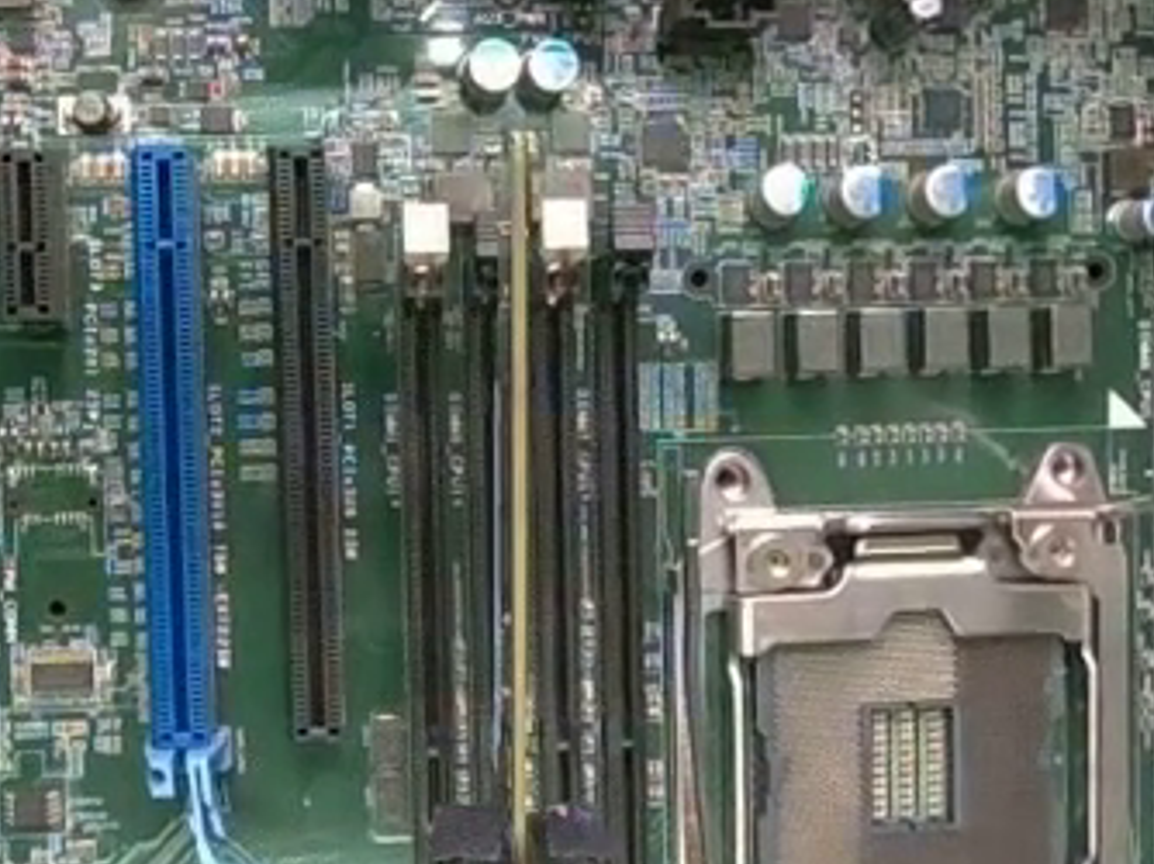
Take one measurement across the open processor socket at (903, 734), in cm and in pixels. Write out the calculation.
Physical size ≈ 6.7 cm
Opposite edges: (733, 742), (1130, 724)
Size in the image = √((1130 - 733)² + (742 - 724)²) = 397 px
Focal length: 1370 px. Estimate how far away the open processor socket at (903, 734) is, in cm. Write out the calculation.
Distance = focal length × physical size / size in the image = 1370 × 6.7 / 397 = 23.1 cm
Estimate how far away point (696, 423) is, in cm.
21.7
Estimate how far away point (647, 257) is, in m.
0.20
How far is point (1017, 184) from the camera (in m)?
0.21
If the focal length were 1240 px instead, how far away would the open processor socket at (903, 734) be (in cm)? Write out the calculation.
Distance = focal length × physical size / size in the image = 1240 × 6.7 / 397 = 20.9 cm
